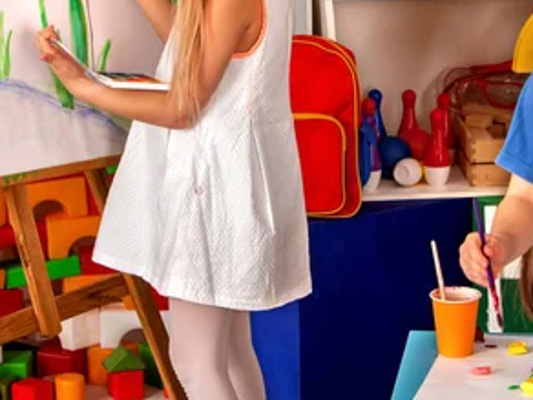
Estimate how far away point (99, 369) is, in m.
3.111
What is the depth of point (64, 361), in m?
3.119
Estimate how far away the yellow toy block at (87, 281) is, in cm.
305.1
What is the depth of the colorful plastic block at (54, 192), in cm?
304.7
